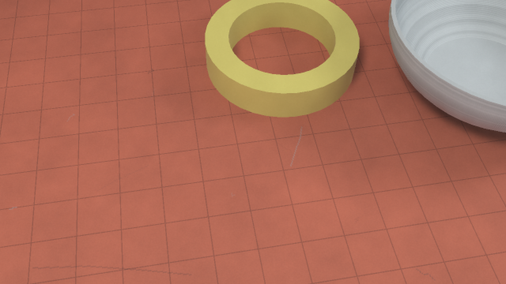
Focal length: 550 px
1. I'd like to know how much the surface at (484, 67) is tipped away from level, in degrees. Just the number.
0
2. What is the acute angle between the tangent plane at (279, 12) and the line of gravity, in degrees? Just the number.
0
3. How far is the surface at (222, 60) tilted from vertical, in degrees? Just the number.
90
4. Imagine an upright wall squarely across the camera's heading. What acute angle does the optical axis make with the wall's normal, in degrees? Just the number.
53
